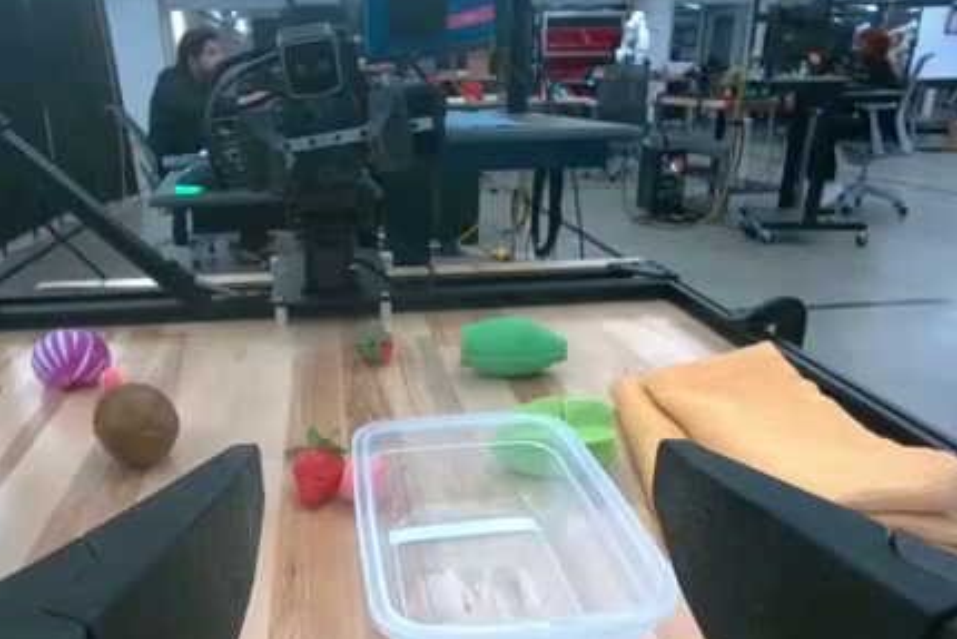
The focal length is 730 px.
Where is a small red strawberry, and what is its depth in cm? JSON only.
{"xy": [317, 466], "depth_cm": 42.3}
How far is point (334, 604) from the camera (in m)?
0.35
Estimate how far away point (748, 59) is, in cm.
456.7
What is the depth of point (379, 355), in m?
0.63
